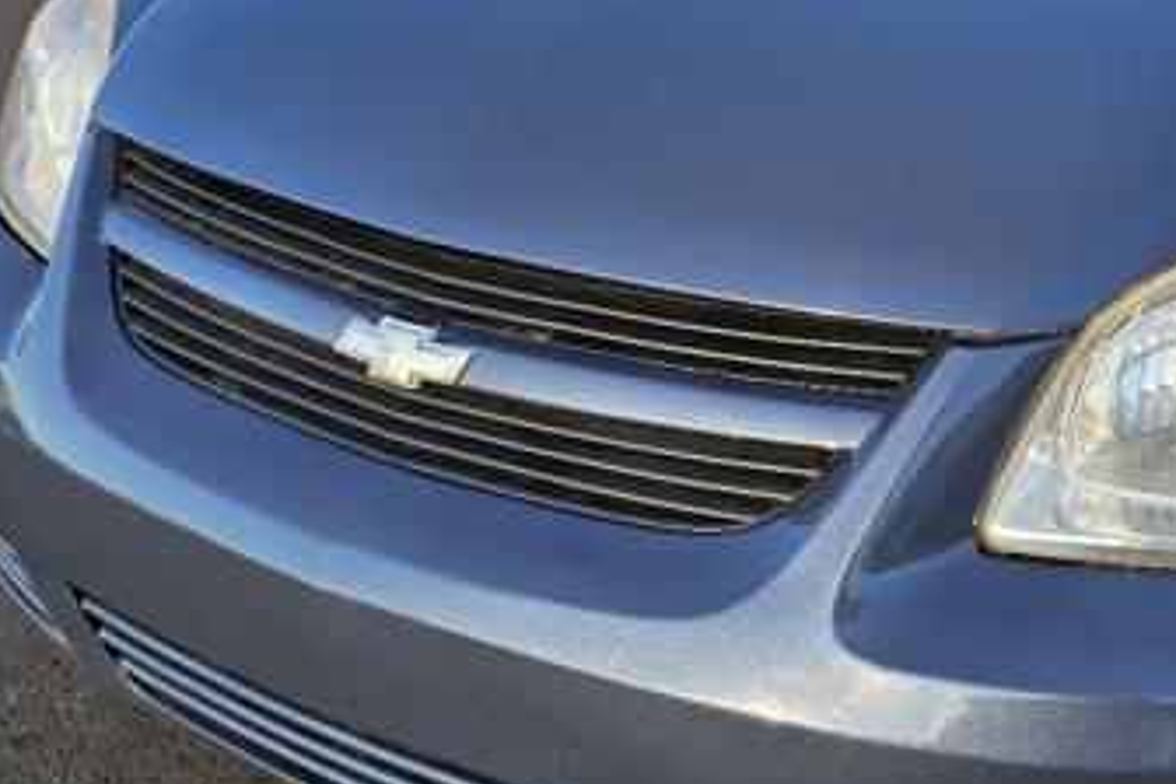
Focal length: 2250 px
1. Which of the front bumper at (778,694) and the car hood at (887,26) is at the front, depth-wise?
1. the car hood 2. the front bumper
2.
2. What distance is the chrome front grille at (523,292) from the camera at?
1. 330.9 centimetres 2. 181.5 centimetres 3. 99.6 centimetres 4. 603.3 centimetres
2.
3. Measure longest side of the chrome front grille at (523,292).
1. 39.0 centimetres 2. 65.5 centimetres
2.
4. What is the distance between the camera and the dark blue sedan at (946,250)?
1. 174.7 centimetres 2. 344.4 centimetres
1.
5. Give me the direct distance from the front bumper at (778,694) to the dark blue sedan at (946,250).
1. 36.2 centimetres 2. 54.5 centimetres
1.
